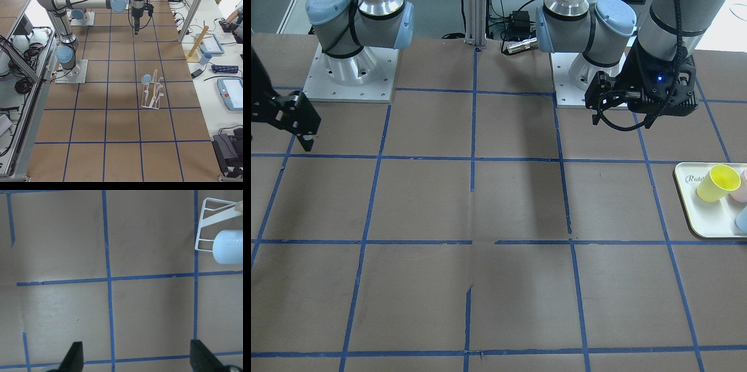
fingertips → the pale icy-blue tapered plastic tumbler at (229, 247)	311 mm
